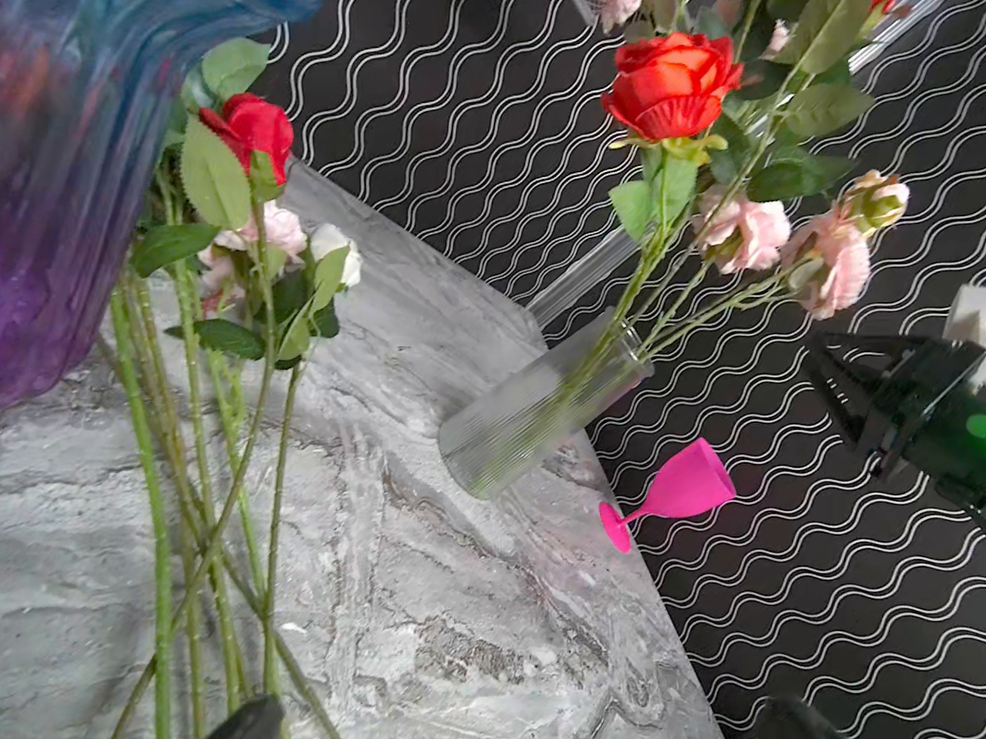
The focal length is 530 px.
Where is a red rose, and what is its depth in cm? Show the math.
Location: (676, 73)
Edges: (604, 95), (740, 77)
Size in the image = √((740 − 604)² + (95 − 77)²) = 137 px
Real size ≈ 8.3 cm
Depth = focal length × real size / size in the image = 530 × 8.3 / 137 = 32.1 cm
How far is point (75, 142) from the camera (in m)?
0.172
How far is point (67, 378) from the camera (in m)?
0.269
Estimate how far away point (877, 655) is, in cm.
65.3
